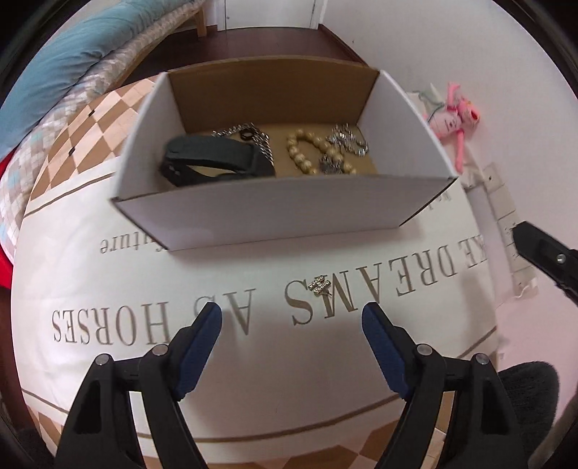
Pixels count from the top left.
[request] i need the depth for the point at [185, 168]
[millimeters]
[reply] 107
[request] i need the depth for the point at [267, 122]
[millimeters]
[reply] 182
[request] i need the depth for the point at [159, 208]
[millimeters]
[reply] 86
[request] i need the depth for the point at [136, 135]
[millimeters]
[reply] 86
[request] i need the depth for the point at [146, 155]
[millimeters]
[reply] 98
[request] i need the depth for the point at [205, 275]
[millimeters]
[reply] 137
